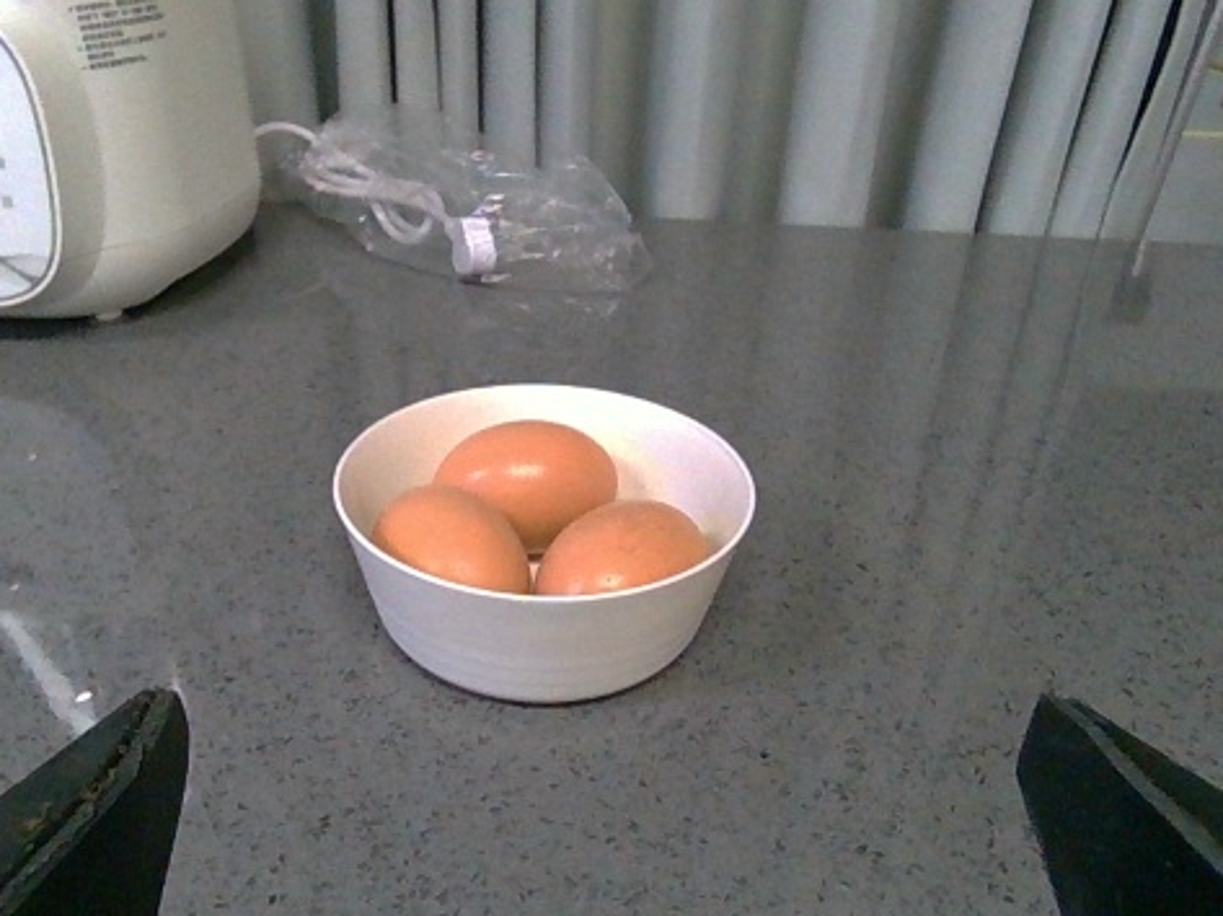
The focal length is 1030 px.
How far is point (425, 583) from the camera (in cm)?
24.8
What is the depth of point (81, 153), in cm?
44.0
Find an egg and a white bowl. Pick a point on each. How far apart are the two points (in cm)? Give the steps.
Egg: at (632, 544), depth ~ 26.5 cm
White bowl: at (549, 650), depth ~ 25.4 cm
Gap across the image ~ 3.4 cm
Depth gap = 26.5 - 25.4 = 1.1 cm
Straight-line distance = sqrt(gap across the image**2 + depth gap**2) = sqrt(3.4**2 + 1.1**2) = 3.6 cm
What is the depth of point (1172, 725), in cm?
27.4
